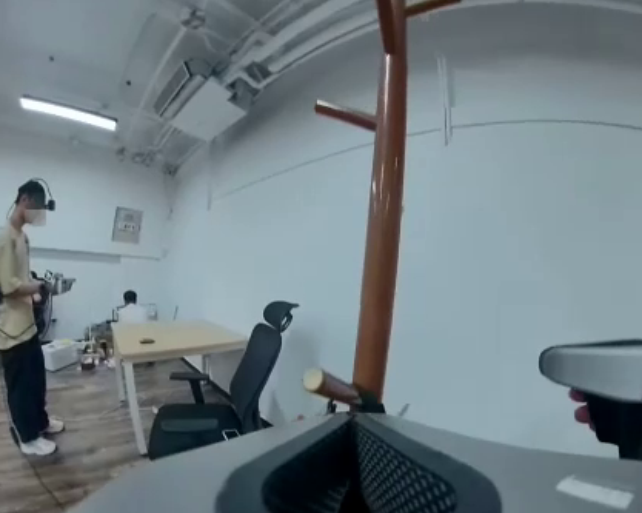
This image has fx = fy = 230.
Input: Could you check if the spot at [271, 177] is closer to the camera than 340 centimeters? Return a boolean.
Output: true
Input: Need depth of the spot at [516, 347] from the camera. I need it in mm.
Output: 731 millimeters
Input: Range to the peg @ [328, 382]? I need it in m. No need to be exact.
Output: 0.13 meters
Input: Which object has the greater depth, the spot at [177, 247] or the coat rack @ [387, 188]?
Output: the spot at [177, 247]
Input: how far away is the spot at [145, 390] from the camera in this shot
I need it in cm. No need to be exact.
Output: 194 centimeters
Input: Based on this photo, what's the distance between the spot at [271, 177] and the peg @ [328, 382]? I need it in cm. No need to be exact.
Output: 208 centimeters
